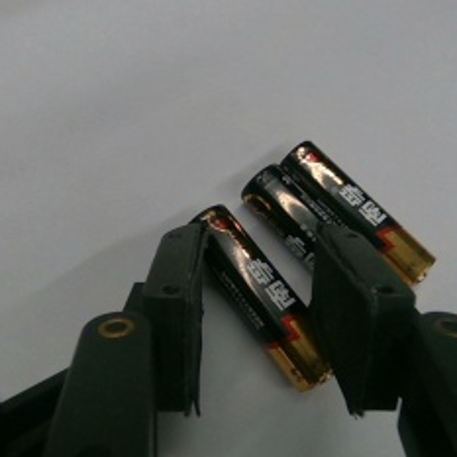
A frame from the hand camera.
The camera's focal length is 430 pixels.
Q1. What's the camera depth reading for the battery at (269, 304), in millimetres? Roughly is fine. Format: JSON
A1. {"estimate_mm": 109}

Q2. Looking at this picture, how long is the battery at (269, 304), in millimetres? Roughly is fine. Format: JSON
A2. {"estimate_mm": 54}

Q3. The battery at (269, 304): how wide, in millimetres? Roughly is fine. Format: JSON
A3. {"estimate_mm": 14}

